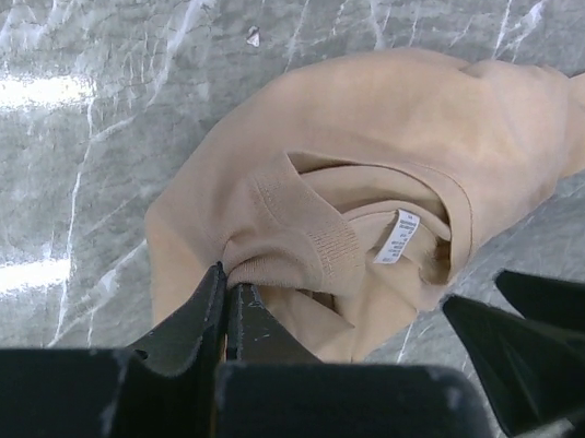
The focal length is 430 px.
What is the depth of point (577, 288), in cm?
25.0
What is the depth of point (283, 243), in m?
0.141
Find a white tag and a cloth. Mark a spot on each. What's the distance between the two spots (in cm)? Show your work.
White tag: pixel (408, 221), depth ≈ 22.0 cm
Cloth: pixel (402, 148), depth ≈ 24.7 cm
Difference in the image plane ≈ 4.3 cm
Depth difference = 24.7 − 22.0 = 2.7 cm
Distance = √(difference in the image plane² + depth difference²) = √(4.3² + 2.7²) = 5.1 cm
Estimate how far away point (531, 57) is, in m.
0.342
